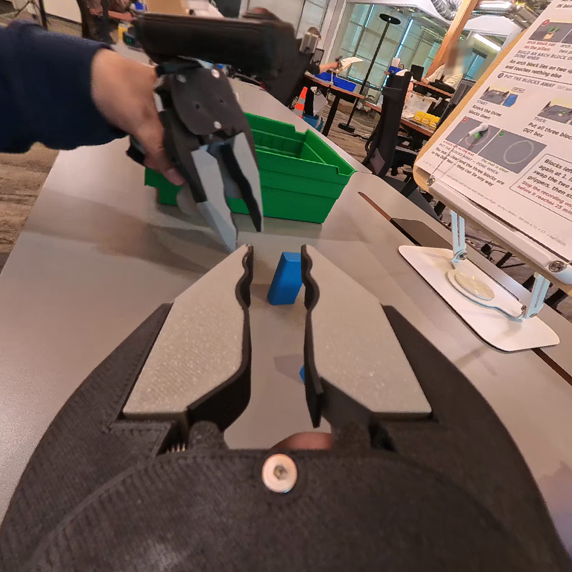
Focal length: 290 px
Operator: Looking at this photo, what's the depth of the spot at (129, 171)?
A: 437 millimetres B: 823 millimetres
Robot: A
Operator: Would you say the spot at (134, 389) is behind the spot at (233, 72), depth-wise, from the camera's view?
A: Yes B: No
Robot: B
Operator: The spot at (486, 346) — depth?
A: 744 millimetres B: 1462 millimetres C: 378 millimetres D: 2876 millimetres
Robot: C
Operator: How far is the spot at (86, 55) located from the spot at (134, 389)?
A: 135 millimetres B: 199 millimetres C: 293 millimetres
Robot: C
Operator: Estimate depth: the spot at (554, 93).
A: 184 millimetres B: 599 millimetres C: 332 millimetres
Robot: C
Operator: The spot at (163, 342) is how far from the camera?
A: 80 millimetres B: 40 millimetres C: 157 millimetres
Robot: A
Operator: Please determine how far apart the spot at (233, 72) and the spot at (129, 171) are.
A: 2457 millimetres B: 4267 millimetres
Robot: A
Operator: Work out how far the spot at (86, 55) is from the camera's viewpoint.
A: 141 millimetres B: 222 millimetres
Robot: B
